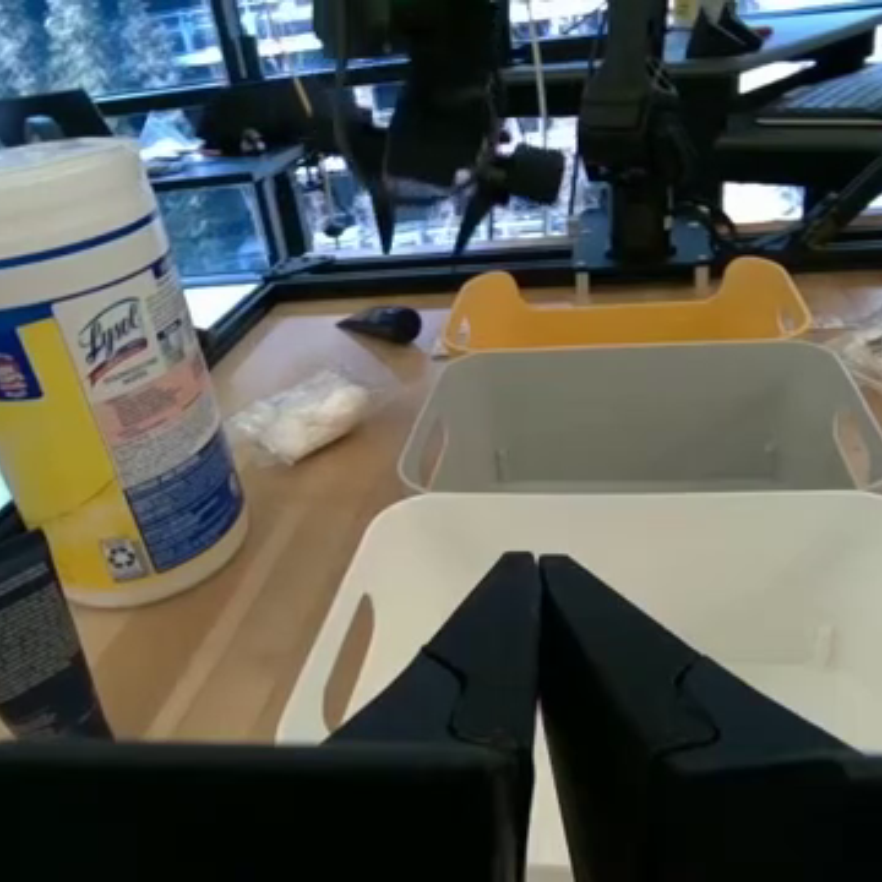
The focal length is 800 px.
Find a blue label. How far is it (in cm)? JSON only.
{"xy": [187, 503], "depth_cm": 39.4}
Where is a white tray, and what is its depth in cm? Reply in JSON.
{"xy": [802, 584], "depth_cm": 28.9}
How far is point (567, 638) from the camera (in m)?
0.08
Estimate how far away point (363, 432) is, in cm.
53.9
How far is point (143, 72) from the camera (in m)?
3.29
